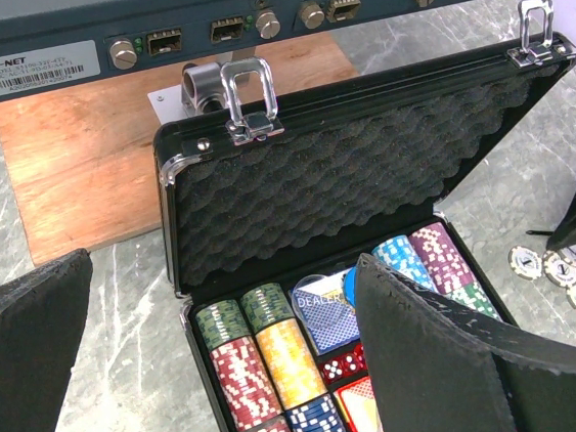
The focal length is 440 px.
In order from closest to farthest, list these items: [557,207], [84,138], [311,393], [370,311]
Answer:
[370,311]
[311,393]
[84,138]
[557,207]

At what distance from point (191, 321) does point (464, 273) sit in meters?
0.268

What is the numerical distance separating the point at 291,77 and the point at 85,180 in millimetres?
286

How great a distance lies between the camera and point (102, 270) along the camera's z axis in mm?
419

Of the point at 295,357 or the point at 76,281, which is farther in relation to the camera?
the point at 295,357

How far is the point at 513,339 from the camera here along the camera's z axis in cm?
8.4

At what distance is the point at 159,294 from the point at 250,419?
0.146 meters

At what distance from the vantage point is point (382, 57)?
2.086 ft

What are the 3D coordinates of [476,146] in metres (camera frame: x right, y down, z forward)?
(0.165, -0.061, 0.408)

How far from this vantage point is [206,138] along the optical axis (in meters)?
0.223

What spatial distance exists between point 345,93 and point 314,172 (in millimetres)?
76

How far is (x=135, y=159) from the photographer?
1.545 ft

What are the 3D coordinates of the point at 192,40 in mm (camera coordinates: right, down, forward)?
(-44, -80, 196)

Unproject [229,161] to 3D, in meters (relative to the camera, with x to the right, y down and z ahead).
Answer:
(-0.035, -0.032, 0.258)

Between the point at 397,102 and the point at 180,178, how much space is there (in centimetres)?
13.2

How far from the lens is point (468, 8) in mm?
726

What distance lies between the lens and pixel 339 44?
0.630 meters

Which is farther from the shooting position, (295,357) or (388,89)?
(295,357)

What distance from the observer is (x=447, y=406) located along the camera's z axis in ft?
0.285

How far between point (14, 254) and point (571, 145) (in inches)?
27.43

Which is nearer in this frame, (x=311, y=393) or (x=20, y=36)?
(x=20, y=36)

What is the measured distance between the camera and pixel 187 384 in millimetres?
393

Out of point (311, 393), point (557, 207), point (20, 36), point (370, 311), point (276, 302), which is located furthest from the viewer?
point (557, 207)
